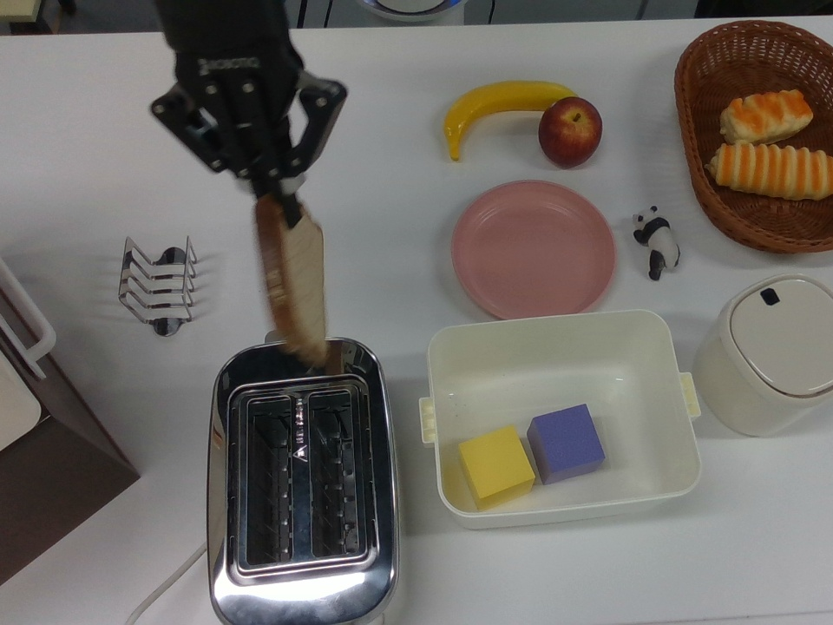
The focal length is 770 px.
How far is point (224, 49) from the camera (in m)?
0.447
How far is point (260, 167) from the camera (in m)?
0.531
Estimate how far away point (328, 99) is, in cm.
47.7
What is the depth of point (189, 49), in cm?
45.0
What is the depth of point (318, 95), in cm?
47.7
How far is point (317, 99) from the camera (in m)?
0.478
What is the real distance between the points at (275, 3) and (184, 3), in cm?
5.2
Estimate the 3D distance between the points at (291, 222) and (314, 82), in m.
0.104
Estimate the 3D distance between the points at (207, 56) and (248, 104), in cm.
3.9
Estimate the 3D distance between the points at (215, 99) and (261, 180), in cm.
6.5
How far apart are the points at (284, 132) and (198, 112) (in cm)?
6.2
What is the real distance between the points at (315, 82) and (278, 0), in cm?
5.1
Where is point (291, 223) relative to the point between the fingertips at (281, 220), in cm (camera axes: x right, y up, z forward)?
0.9, -0.3, -0.8
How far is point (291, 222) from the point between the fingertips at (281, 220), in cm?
1.2
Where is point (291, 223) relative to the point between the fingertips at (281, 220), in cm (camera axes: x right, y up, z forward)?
0.9, -0.3, -0.8
